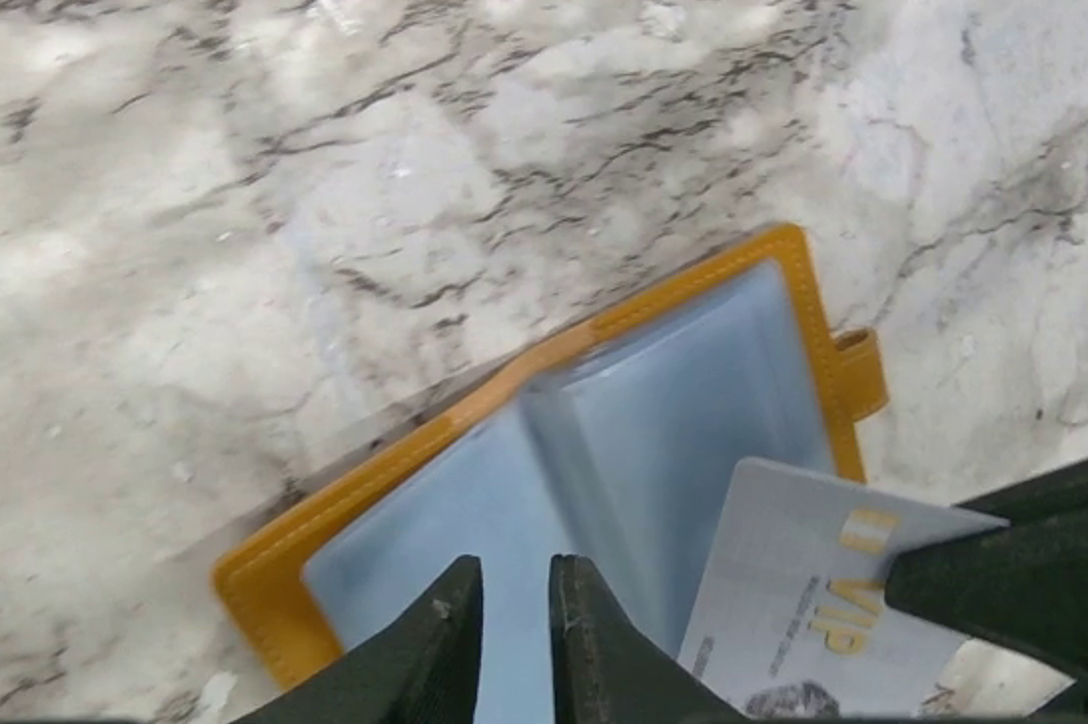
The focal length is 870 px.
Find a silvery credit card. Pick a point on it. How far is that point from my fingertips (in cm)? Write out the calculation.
Where the fingertips would meet: at (516, 573), depth ≈ 14.9 cm
Silvery credit card: at (801, 645), depth ≈ 19.1 cm
Forward = object depth - fingertip depth = 19.1 - 14.9 = 4.2 cm
Right of the fingertips ≈ 6.1 cm
Down from the fingertips ≈ 2.1 cm
Total distance = sqrt(forward^2 + right^2 + down^2) = sqrt(4.2^2 + 6.1^2 + 2.1^2) = 7.7 cm
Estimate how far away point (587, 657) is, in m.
0.10
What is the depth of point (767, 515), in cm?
16.8
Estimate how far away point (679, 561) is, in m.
0.21
